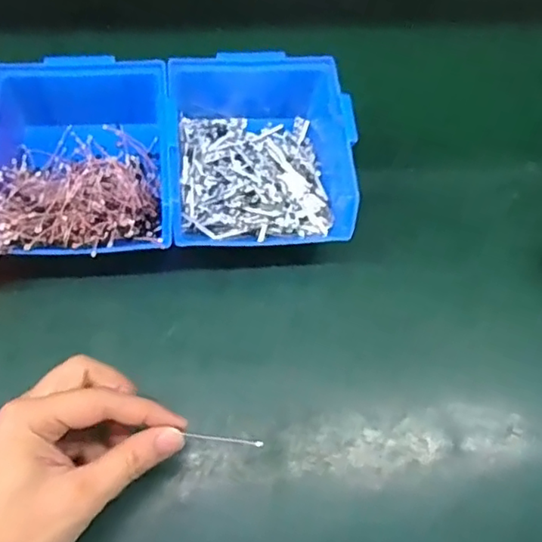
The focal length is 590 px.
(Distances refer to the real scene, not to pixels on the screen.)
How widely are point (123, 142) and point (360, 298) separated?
215mm

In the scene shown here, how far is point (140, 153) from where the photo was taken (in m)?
0.45

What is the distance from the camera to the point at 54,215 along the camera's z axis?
38.0 cm

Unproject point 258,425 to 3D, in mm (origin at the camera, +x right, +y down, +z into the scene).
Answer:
(-10, 103, 391)

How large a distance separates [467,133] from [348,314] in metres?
0.22

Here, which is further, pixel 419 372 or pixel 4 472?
pixel 419 372

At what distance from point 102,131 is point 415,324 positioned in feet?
0.91

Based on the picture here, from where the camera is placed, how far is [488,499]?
1.267 ft

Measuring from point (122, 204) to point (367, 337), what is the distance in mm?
196

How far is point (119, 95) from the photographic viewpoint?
428 mm

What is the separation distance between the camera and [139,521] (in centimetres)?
35.3

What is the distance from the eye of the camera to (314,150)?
46.8cm

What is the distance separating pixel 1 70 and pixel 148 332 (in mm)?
206

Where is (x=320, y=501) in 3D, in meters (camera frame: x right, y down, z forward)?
(0.029, 0.145, 0.371)

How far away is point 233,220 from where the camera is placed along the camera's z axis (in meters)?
0.41

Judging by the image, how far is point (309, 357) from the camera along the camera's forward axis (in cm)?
41.4

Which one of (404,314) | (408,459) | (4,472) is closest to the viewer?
(4,472)

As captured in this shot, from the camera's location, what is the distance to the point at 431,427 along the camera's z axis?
0.40m

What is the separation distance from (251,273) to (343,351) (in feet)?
0.28

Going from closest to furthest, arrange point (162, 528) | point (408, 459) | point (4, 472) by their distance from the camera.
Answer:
point (4, 472), point (162, 528), point (408, 459)

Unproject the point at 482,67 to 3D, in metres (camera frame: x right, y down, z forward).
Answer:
(0.182, -0.178, 0.541)

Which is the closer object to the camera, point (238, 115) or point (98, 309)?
point (98, 309)
